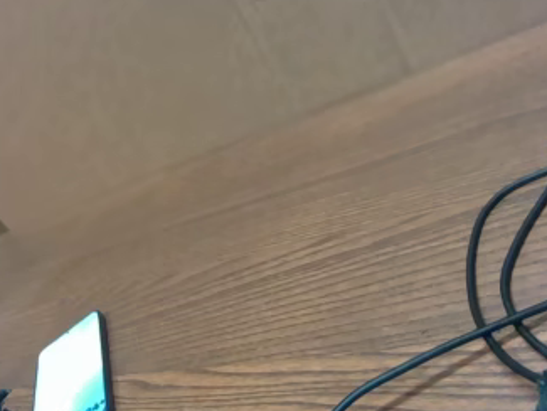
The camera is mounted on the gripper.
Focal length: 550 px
| depth reading for the spot at column 372, row 376 | 30 cm |
| the spot at column 127, row 400 ↔ the spot at column 372, row 376 distance | 20 cm |
| viewer distance to the spot at column 483, row 202 | 37 cm |
| farther object (the spot at column 127, row 400 | the spot at column 229, row 256) | the spot at column 229, row 256 |
| the spot at column 219, row 366 depth estimate | 38 cm |
| the spot at column 76, row 211 range from camera | 89 cm |
| the spot at column 180, row 270 depth (from camera) | 53 cm |
